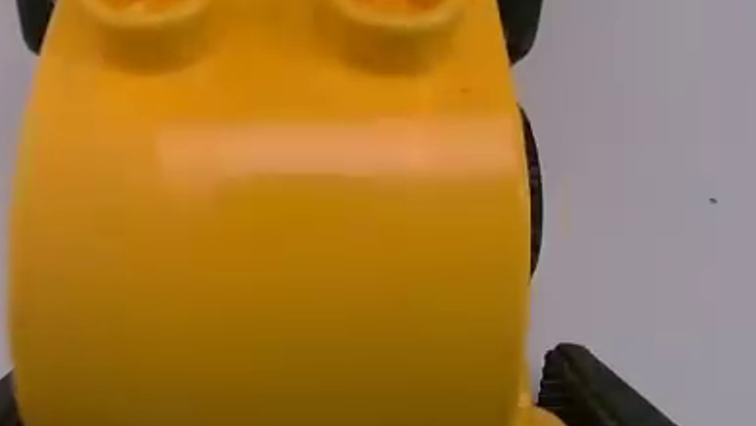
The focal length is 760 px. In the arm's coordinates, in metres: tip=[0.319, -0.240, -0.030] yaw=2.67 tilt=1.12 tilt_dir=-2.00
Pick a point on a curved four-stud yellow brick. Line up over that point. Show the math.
Curved four-stud yellow brick: pixel (273, 267)
Going straight down, the gripper lands at: (302, 395)
Offset right in the image ≈ 0.003 m
Offset up in the image ≈ -0.010 m (as if seen from straight overhead; perspective puts the point's pixel above the landing spot)
Image right, in the arm's axes = (cos(yaw), sin(yaw)) = (cos(2.67), sin(2.67)) = (-0.891, 0.454)
Image up, in the arm's axes = (-sin(yaw), cos(yaw)) = (-0.454, -0.891)
Move = offset right × image right + offset up × image up = 0.003 × (-0.891, 0.454) + (-0.010) × (-0.454, -0.891) = (0.002, 0.010) m
Goal = tip + move = (0.319, -0.240) + (0.002, 0.010) = (0.321, -0.230) m
Distance to move = √(0.002² + 0.010²) = 0.010 m
Lined up to begin with (within 0.02 m)? 0.010 < 0.02, so yes
